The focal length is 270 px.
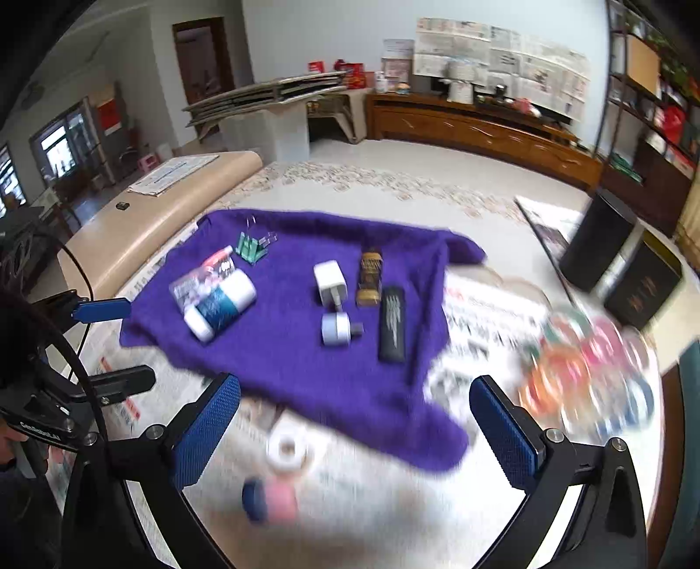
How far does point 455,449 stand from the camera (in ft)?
0.518

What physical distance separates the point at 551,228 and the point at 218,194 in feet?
1.997

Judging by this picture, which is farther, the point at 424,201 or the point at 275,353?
the point at 424,201

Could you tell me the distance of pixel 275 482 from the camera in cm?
14.8

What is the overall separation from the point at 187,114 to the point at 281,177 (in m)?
3.495

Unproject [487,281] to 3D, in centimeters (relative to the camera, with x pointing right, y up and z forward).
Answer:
(14.8, 2.0, 27.6)

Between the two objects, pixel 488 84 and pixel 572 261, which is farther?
pixel 488 84

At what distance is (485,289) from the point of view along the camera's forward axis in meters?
0.268

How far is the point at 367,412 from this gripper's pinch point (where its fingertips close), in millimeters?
48

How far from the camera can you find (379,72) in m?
1.624

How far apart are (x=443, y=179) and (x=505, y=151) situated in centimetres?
67.5

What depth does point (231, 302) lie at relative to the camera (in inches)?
9.44

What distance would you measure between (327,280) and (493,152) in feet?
6.306

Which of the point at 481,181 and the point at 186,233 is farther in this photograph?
the point at 481,181

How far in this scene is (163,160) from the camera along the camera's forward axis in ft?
8.439

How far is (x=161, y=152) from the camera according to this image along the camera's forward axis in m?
2.522

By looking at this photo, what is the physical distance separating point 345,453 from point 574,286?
1.044ft

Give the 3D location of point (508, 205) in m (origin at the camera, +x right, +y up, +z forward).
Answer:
(0.257, 0.157, 0.383)

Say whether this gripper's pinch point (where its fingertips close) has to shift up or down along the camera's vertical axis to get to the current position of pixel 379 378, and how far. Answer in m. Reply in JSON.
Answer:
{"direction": "down", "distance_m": 0.027}

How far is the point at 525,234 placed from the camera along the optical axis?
0.331 meters

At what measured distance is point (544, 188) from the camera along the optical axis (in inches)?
51.38

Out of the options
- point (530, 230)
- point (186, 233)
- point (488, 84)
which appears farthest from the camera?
point (488, 84)

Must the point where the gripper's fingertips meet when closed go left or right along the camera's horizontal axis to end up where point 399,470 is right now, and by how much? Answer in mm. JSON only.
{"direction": "right", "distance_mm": 31}

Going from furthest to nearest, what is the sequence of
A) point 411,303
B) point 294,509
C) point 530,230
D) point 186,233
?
point 186,233 → point 530,230 → point 411,303 → point 294,509

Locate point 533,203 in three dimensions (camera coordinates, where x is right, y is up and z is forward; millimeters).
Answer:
(317, 169, 381)

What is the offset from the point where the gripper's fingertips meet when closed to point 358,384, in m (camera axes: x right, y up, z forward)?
(0.001, -0.031, 0.078)

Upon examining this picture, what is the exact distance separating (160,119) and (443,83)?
337.4 cm
